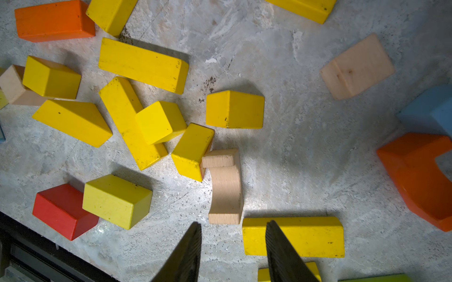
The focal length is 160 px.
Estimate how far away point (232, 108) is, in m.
0.13
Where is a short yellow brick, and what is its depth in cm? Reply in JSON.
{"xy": [192, 148], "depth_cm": 15.1}
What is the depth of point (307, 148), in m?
0.15
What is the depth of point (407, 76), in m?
0.13
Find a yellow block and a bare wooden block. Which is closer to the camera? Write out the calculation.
Yellow block: pixel (148, 67), depth ~ 15.3 cm
Bare wooden block: pixel (361, 67), depth ~ 11.2 cm
Comparison: 11.2 < 15.3
Closer to the camera: bare wooden block
